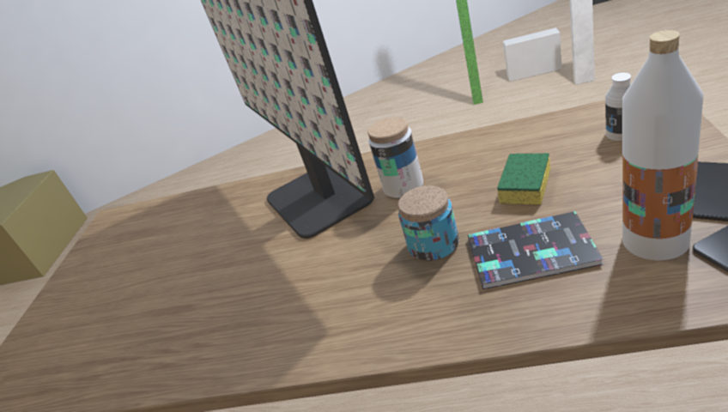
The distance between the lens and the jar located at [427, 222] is 33.2 inches.
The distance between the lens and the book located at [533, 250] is 32.8 inches.
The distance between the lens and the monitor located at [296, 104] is 35.8 inches.
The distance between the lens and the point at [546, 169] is 37.9 inches.
